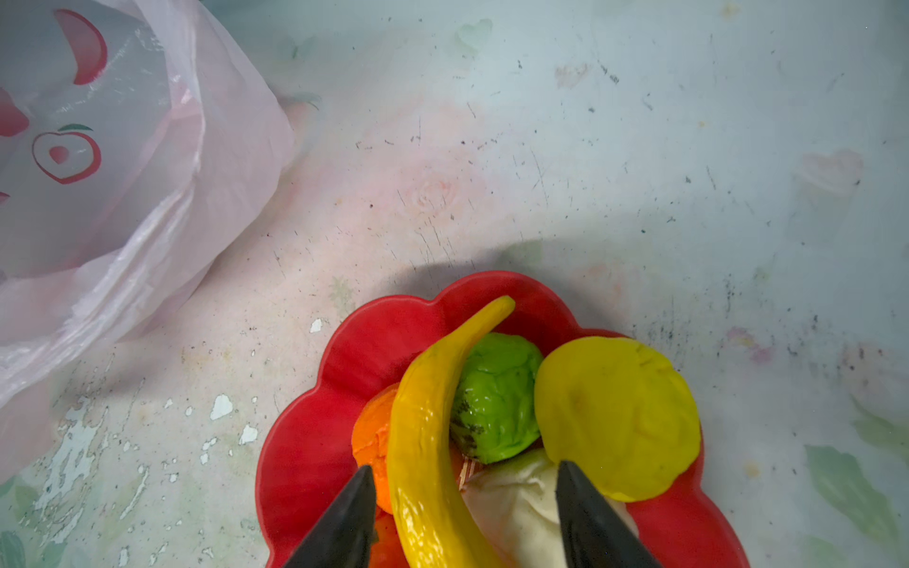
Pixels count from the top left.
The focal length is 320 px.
The green fruit at pixel (497, 398): still ahead of the fingertips after they advance 26 mm in the direction they face? True or false?
=> true
Sideways, where's the round yellow fruit at pixel (614, 413) compared to the fingertips in mm? No need to be exact.
=> 59 to the right
how far away is the round yellow fruit at pixel (614, 413) from the camera in this shot
I need it in mm. No need to be exact. Leave out the unit.
=> 122
